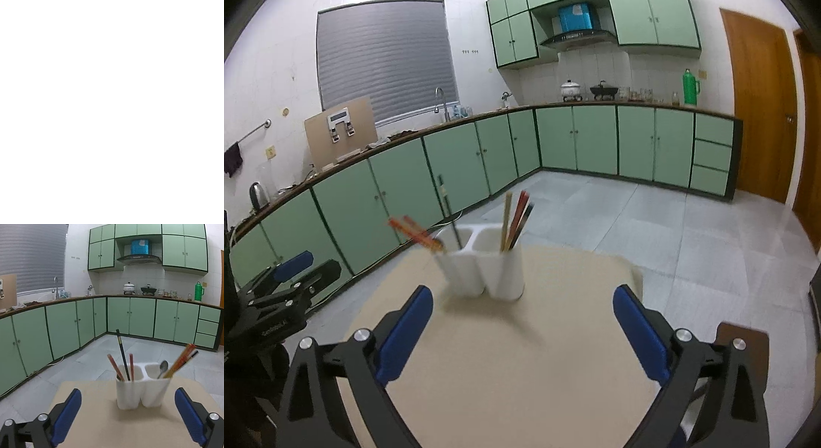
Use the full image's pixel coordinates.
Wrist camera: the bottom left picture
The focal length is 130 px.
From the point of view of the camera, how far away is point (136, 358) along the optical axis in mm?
1712

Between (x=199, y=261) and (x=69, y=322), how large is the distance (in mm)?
2223

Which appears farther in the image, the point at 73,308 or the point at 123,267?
the point at 123,267

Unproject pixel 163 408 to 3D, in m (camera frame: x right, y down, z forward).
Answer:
(0.153, 0.219, 0.343)

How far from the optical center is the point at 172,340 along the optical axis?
213.4 centimetres

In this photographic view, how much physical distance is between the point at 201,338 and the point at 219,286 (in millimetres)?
1180

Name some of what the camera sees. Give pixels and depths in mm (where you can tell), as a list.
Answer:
- white two-cup utensil holder [142,387]: 313 mm
- metal spoon [163,368]: 359 mm
- long dark chopstick [122,354]

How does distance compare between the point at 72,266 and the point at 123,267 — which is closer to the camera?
the point at 72,266

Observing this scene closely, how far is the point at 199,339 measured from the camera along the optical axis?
187.8cm

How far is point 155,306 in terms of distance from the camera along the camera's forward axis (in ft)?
6.961

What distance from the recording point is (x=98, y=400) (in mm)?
394

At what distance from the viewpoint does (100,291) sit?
309.1 cm

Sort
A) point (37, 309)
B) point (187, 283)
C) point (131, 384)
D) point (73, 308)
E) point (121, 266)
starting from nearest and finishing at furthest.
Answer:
point (131, 384) < point (37, 309) < point (73, 308) < point (187, 283) < point (121, 266)

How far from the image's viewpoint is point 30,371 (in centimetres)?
126.6

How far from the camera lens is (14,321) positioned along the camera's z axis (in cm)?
105.9

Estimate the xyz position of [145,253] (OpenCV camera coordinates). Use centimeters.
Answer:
(56.8, -156.5, 212.1)

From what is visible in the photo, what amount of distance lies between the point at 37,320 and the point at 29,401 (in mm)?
828

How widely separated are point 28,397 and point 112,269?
2.664 meters
